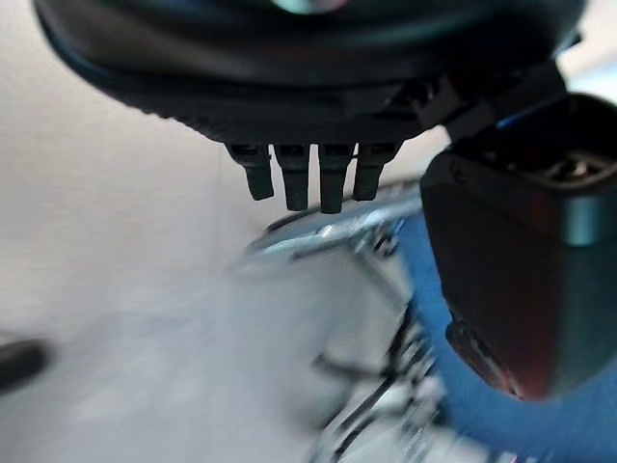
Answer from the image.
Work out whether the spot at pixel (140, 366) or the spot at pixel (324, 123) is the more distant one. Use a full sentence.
Ranking the spot at pixel (140, 366) and the spot at pixel (324, 123) by depth, the farther comes out as the spot at pixel (140, 366).
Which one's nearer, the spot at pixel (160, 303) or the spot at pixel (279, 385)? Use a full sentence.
Comparing the spot at pixel (160, 303) and the spot at pixel (279, 385), the smaller distance from the camera belongs to the spot at pixel (160, 303).
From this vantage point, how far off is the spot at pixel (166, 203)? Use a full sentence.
The range from the camera to the spot at pixel (166, 203) is 22.6in.
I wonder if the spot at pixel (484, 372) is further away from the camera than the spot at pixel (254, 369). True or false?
false
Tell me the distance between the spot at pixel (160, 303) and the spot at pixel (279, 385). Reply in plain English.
Straight-line distance, the spot at pixel (160, 303) to the spot at pixel (279, 385): 12.4in.
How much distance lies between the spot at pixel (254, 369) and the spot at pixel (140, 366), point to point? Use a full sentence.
From the spot at pixel (254, 369) to the spot at pixel (140, 366) it is 8.6in.
